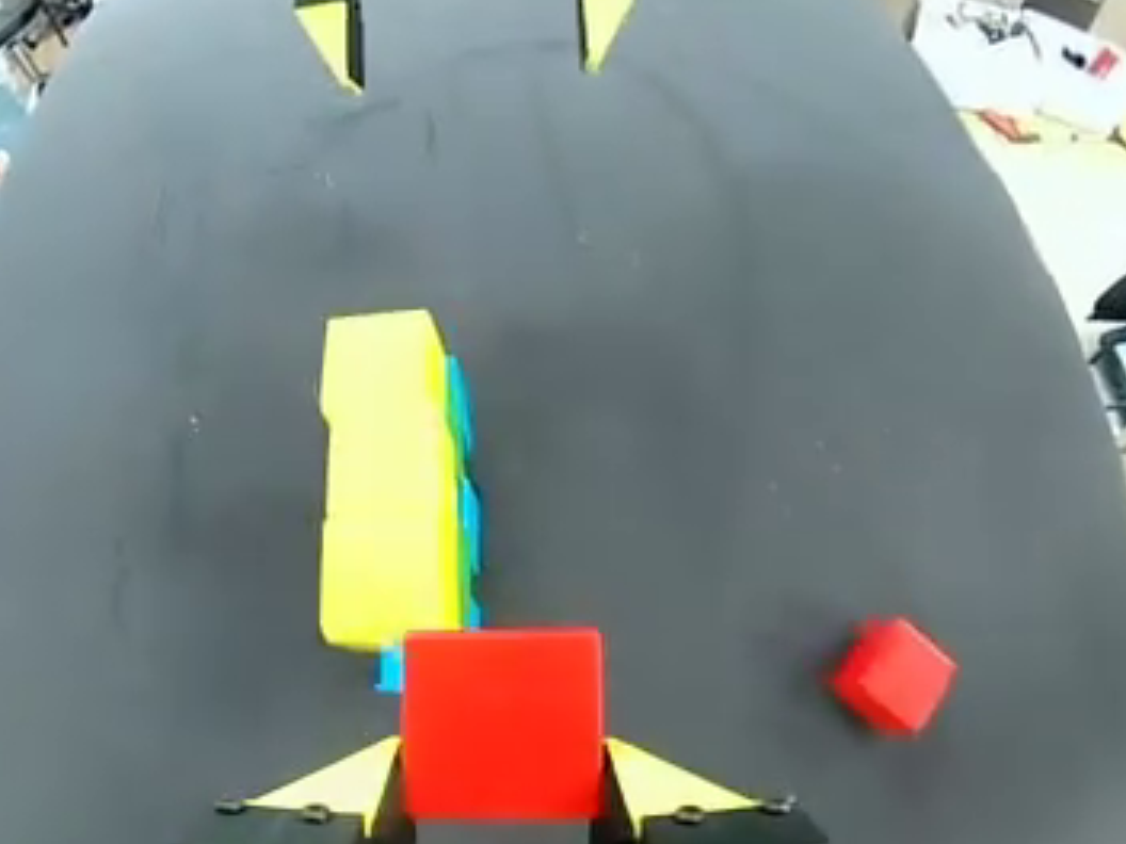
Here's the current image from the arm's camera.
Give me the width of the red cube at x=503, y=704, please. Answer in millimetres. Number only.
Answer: 30
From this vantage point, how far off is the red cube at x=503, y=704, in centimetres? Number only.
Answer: 10.1
